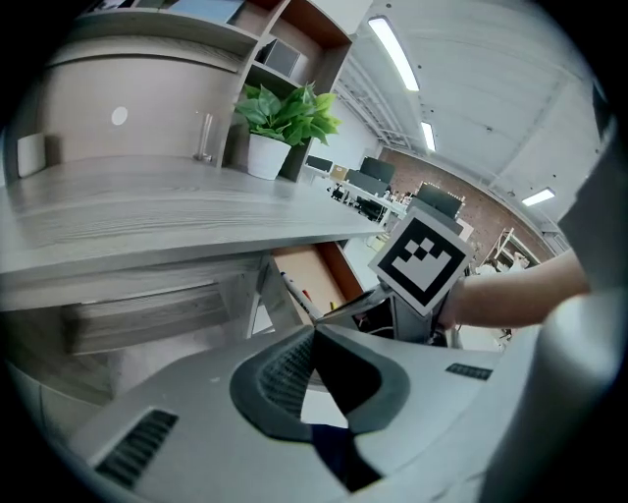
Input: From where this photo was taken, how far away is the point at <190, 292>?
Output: 43 cm
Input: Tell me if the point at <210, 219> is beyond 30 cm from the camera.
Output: no
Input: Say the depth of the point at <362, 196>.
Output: 232 cm
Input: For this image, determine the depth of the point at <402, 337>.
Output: 10 cm
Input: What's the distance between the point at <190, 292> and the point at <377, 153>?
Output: 595 cm
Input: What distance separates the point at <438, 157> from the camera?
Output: 321 cm
